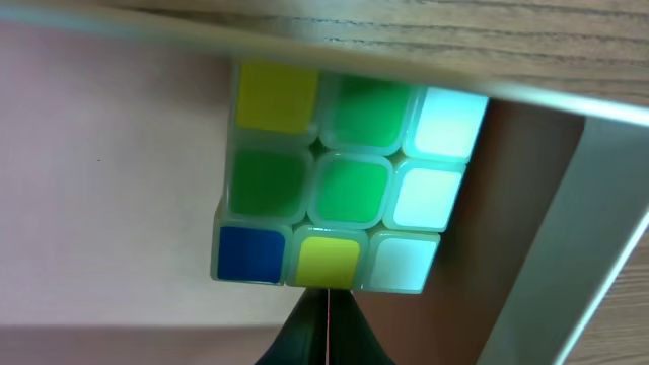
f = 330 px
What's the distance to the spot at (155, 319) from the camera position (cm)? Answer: about 15.3 cm
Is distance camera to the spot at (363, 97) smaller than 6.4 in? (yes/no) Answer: yes
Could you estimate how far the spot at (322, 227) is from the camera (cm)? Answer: about 7.9 cm
